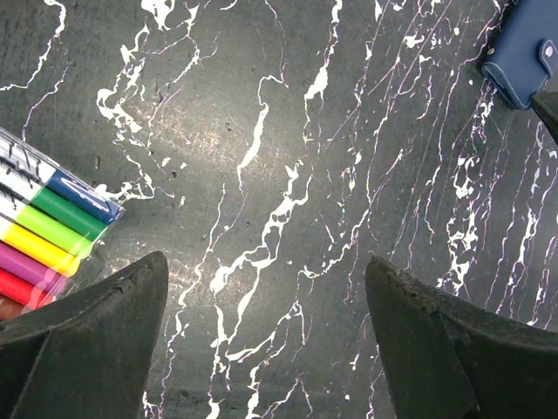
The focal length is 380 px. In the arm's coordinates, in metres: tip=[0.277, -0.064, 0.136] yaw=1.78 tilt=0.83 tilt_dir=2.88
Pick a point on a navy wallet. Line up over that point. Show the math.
Navy wallet: pixel (526, 56)
Spot straight below the gripper: (188, 214)
Offset right in the image ≈ 0.317 m
Offset up in the image ≈ 0.133 m
Image right, in the arm's axes = (cos(yaw), sin(yaw)) = (cos(1.78), sin(1.78)) = (-0.208, 0.978)
Image up, in the arm's axes = (-sin(yaw), cos(yaw)) = (-0.978, -0.208)
Move = offset right × image right + offset up × image up = 0.317 × (-0.208, 0.978) + 0.133 × (-0.978, -0.208) = (-0.196, 0.282) m
Goal = tip + move = (0.277, -0.064) + (-0.196, 0.282) = (0.081, 0.218) m
Distance to move = √((-0.196)² + 0.282²) = 0.343 m
Lined up already (within 0.02 m)? 0.343 ≥ 0.02, so no
